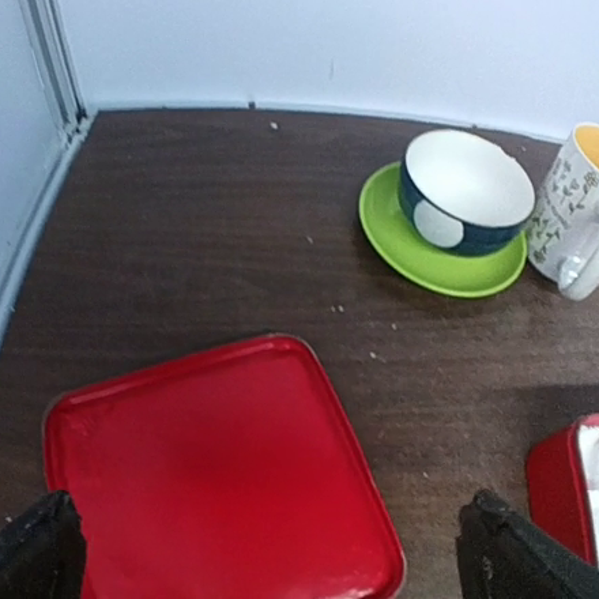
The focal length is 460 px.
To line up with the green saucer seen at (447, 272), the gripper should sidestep right.
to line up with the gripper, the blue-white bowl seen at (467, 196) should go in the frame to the left.
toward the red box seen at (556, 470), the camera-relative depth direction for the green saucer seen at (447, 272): closer
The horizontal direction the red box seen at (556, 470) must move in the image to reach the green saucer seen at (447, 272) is left.
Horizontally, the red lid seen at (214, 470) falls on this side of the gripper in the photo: left
